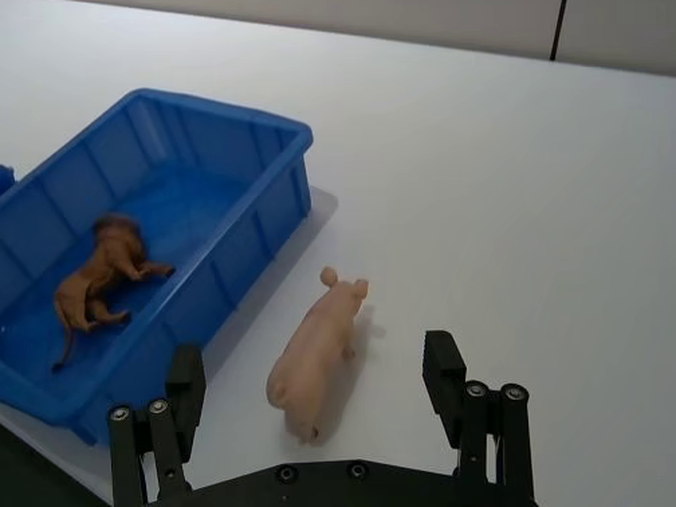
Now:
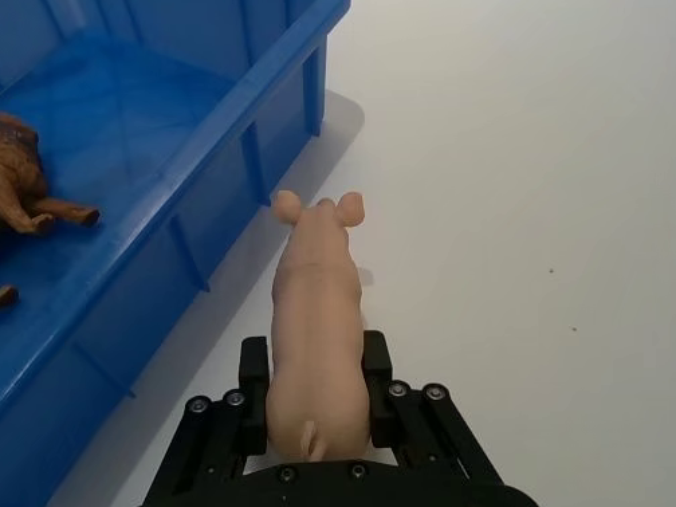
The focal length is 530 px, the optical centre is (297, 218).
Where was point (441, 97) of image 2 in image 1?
[389, 187]
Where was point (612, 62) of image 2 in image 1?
[506, 155]
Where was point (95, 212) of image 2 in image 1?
[173, 269]
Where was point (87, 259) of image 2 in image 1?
[171, 280]
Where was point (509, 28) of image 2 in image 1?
[439, 137]
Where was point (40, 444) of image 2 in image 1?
[148, 378]
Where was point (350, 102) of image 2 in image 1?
[329, 195]
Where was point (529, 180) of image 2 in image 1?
[439, 236]
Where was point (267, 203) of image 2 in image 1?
[274, 259]
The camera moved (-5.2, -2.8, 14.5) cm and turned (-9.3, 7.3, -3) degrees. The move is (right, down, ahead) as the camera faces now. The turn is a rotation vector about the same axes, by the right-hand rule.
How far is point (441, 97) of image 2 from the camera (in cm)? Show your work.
Match in image 1: (389, 187)
Lens distortion: small
Corrected for the turn = (389, 187) rotated by (9.3, -7.3, 3) degrees = (326, 103)
Shift in x = 326 − 441 = -115 px
Pixels from centre = 326 − 297 = 29 px
Depth = (focal length × move right − pixels from centre × move ahead) / shift = (530 × (-5.2) − 29 × 14.5) / (-115) = (-2756 − 420.5) / (-115) = -3176.5 / (-115) = 27.6 cm
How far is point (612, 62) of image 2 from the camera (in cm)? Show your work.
Match in image 1: (506, 155)
Lens distortion: small
Corrected for the turn = (506, 155) rotated by (9.3, -7.3, 3) degrees = (442, 79)
Shift in x = 442 − 612 = -170 px
Pixels from centre = 442 − 297 = 145 px
Depth = (focal length × move right − pixels from centre × move ahead) / shift = (530 × (-5.2) − 145 × 14.5) / (-170) = (-2756 − 2102.5) / (-170) = -4858.5 / (-170) = 28.6 cm
